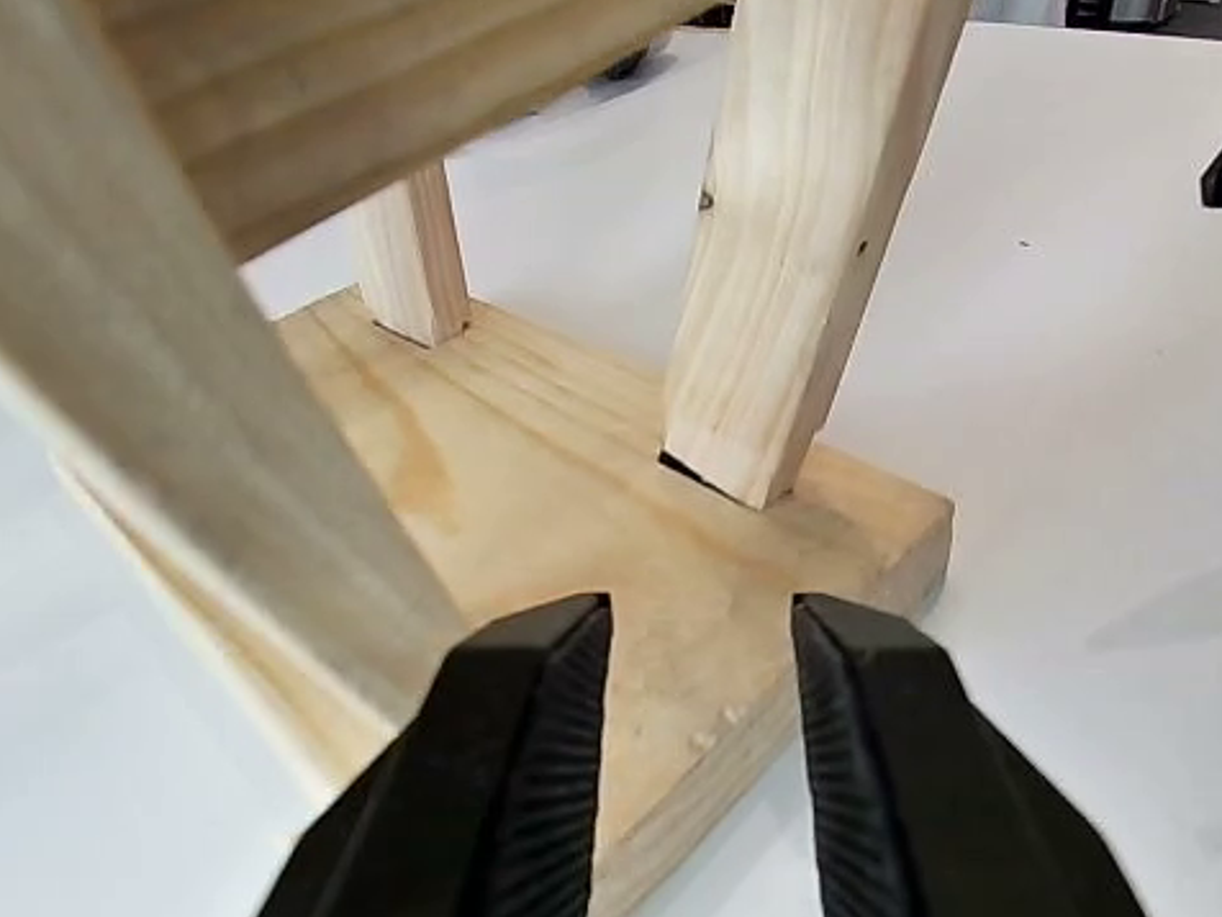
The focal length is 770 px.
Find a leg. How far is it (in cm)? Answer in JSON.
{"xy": [843, 34], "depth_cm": 12.8}
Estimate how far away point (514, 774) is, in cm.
6.4
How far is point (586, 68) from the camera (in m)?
0.099
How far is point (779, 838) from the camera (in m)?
0.151
